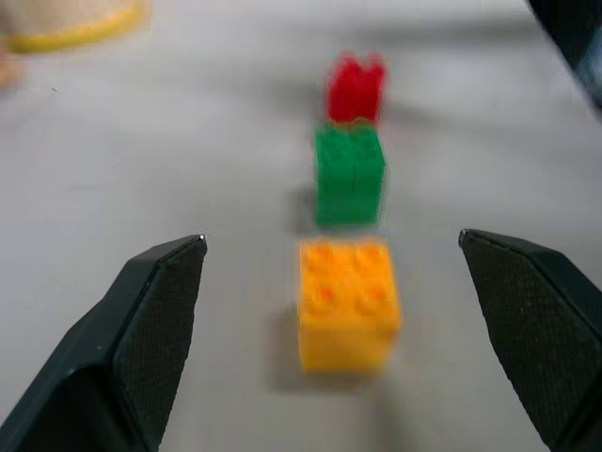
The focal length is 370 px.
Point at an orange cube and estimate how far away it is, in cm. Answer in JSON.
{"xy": [350, 311], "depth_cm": 10.9}
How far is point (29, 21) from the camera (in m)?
0.29
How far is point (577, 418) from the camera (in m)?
0.06
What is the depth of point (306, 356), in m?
0.12
